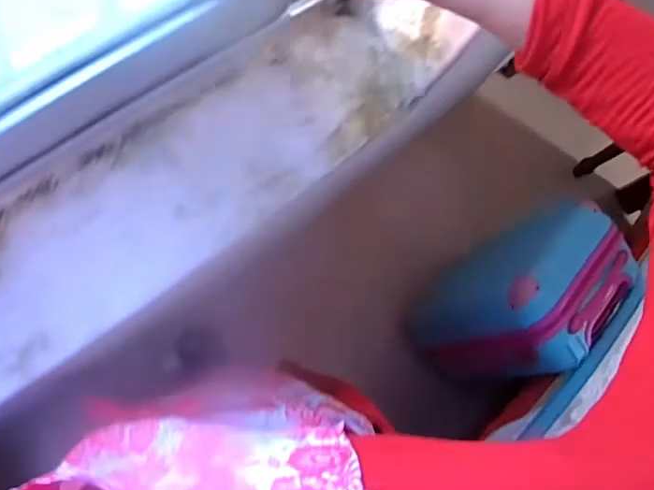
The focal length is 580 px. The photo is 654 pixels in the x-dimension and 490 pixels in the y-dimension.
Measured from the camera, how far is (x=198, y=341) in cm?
122.2

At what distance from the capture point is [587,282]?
1.01 metres

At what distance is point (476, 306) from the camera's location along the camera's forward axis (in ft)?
3.70

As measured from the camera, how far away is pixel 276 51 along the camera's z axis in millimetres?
506

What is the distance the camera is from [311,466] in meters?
0.26

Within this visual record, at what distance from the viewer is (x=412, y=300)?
1.24 m

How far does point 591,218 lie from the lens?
1186mm

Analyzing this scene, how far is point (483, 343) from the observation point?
1119 mm
